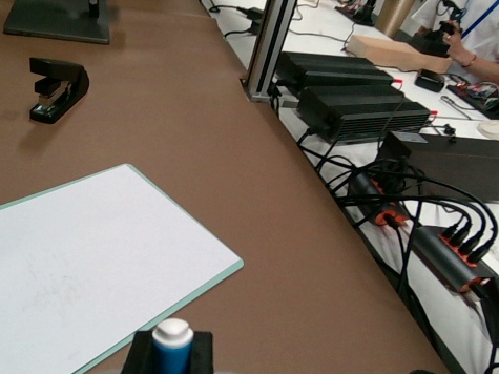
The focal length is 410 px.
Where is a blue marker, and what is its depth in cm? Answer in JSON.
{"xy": [172, 335], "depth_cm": 14.2}
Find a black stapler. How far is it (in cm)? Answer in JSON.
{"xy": [65, 83], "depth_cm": 62.6}
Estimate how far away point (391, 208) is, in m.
0.56
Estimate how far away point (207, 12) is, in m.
1.24
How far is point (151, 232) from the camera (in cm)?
46.6
